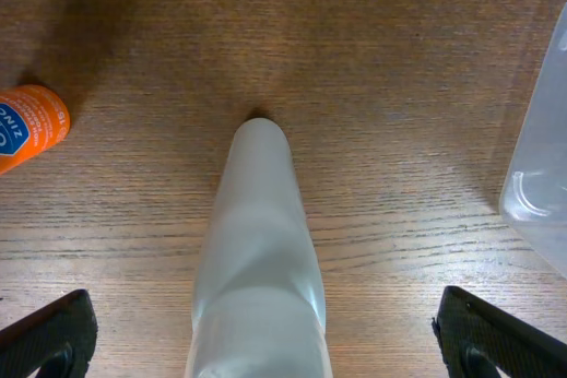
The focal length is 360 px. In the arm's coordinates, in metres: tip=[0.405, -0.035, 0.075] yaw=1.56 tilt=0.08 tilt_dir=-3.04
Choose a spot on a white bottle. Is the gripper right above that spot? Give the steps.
White bottle: pixel (260, 291)
Where the gripper would land: (269, 187)
Error right in the image ≈ -0.001 m
Error up in the image ≈ 0.018 m (measured in the arm's xy plane; from this camera angle, the point appears below the landing spot)
Image right, in the arm's axes = (cos(yaw), sin(yaw)) = (cos(1.56), sin(1.56)) = (0.011, 1.000)
Image up, in the arm's axes = (-sin(yaw), cos(yaw)) = (-1.000, 0.011)
Move = error right × image right + error up × image up = -0.001 × (0.011, 1.000) + 0.018 × (-1.000, 0.011) = (-0.018, -0.001) m
Target = tip + move = (0.405, -0.035) + (-0.018, -0.001) = (0.387, -0.036) m
Length of the move = √((-0.018)² + (-0.001)²) = 0.018 m
Lined up (within 0.02 m)? 0.018 < 0.02, so yes
